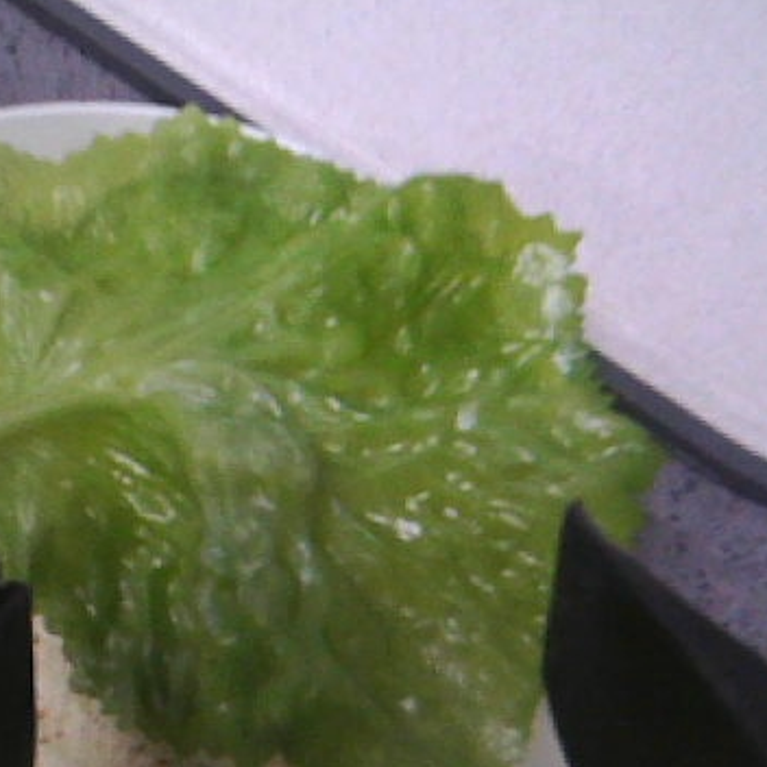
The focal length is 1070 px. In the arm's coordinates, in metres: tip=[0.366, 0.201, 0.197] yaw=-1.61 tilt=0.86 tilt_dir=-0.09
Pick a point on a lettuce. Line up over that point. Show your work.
Lettuce: at (225, 449)
Where the gripper would land: (275, 694)
Offset right in the picture ≈ -0.007 m
Offset up in the picture ≈ 0.034 m
Picture right, in the arm's axes = (cos(yaw), sin(yaw)) = (cos(-1.61), sin(-1.61)) = (-0.039, -0.999)
Picture up, in the arm's axes = (-sin(yaw), cos(yaw)) = (0.999, -0.039)
Move = offset right · picture right + offset up · picture up = -0.007 · (-0.039, -0.999) + 0.034 · (0.999, -0.039) = (0.034, 0.006) m
Target = tip + move = (0.366, 0.201) + (0.034, 0.006) = (0.400, 0.207) m
Length of the move = √(0.034² + 0.006²) = 0.035 m
Lined up to begin with (within 0.02 m)? 0.035 ≥ 0.02, so no
